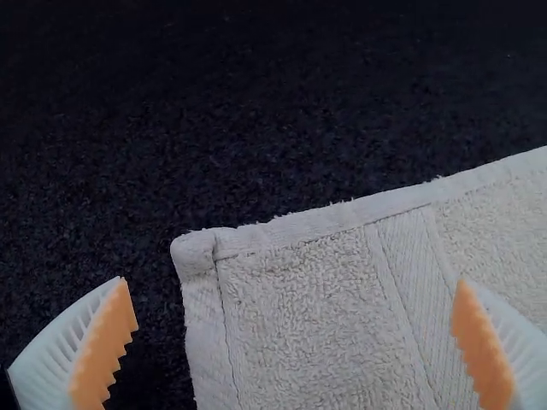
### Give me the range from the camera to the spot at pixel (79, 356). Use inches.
3.4

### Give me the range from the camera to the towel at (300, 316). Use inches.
5.2

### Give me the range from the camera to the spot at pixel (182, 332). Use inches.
5.0

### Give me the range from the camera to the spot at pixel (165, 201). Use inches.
5.7

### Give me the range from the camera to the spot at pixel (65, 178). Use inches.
5.6

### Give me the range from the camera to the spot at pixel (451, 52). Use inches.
7.7

